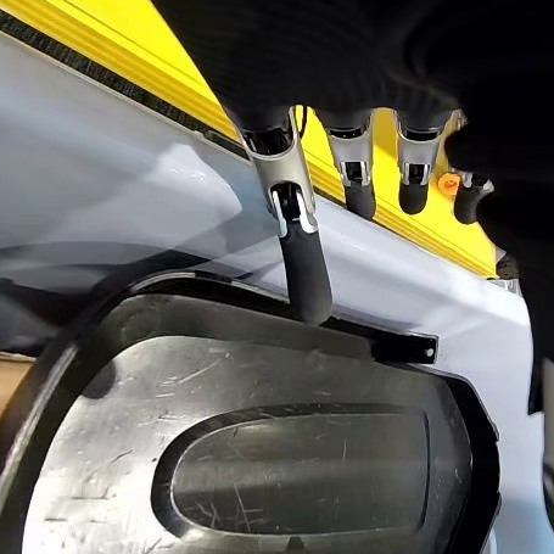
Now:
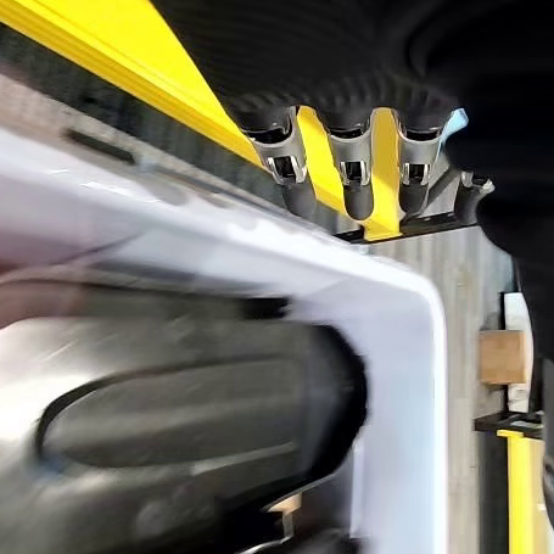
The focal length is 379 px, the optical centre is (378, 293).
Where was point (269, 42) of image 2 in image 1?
on the gripper
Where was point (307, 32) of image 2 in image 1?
on the gripper
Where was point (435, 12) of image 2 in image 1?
on the gripper
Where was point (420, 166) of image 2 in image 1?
on the gripper
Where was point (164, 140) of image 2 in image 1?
hidden
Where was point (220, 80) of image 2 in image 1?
on the gripper
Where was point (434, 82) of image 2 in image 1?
on the gripper
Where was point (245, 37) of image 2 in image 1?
on the gripper
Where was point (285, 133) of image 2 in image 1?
on the gripper
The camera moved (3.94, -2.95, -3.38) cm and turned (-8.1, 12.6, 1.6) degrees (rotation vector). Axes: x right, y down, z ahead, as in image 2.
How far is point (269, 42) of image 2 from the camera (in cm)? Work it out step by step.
In image 1: it moves with the camera, so can't triangulate
Estimated depth: about 6.6 cm
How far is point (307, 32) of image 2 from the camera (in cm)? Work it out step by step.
In image 1: it moves with the camera, so can't triangulate
Estimated depth: about 6.1 cm
